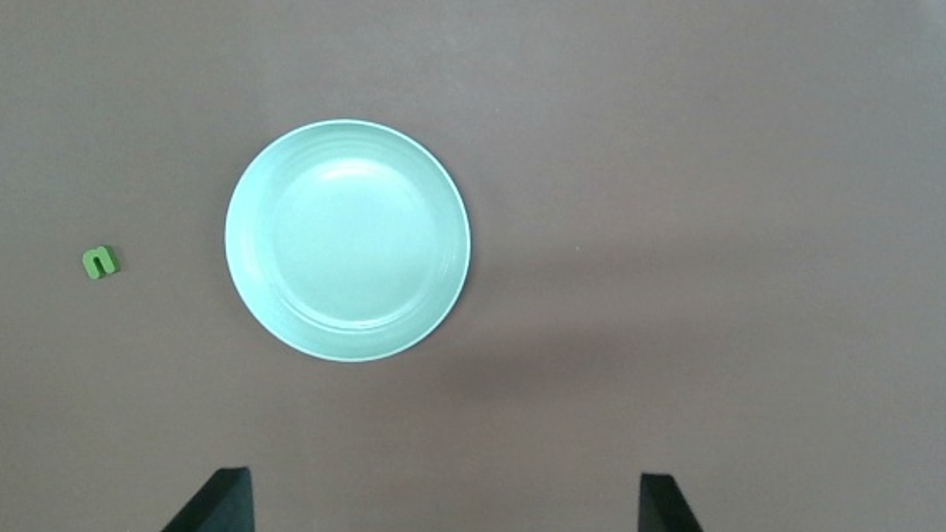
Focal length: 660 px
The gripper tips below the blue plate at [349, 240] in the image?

yes

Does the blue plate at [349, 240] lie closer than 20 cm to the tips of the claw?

no

